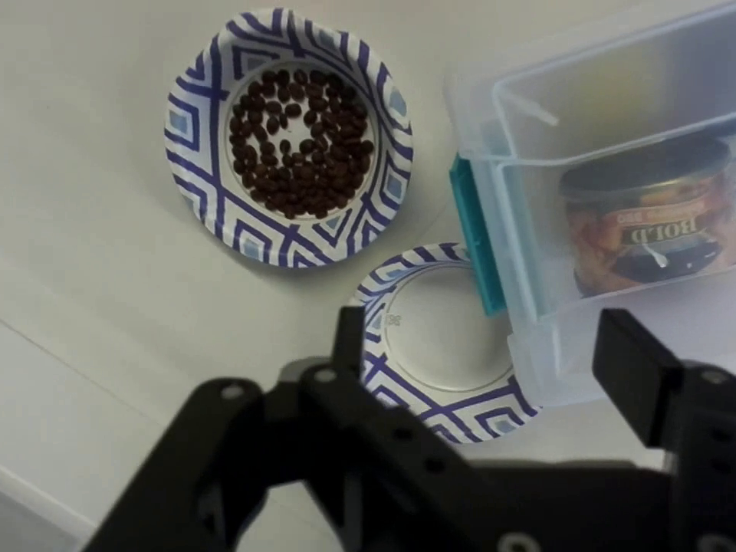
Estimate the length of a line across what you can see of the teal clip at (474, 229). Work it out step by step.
Actual size ~ 7.9 cm
Edges: (455, 156), (496, 314)
Size in the image = sqrt((496 - 455)**2 + (314 - 156)**2) = 163 px
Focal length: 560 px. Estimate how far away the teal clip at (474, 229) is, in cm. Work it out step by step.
Distance = focal length * actual size / size in the image = 560 * 7.9 / 163 = 27.1 cm
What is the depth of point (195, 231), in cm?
40.1
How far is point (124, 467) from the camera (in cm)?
43.1
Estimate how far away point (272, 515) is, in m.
0.50
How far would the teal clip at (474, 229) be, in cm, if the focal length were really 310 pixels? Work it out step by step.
Distance = focal length * actual size / size in the image = 310 * 7.9 / 163 = 15.0 cm
